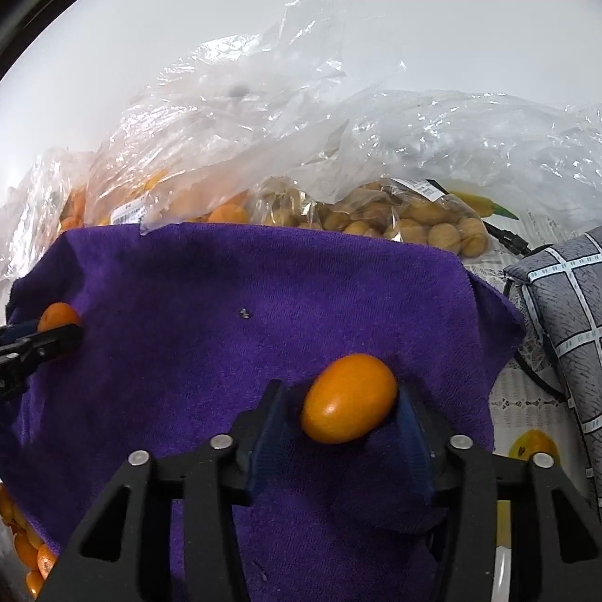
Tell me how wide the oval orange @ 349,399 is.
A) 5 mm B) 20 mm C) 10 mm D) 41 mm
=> D) 41 mm
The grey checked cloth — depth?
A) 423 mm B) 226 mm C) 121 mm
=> C) 121 mm
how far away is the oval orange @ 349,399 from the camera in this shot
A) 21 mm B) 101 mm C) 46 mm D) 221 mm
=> B) 101 mm
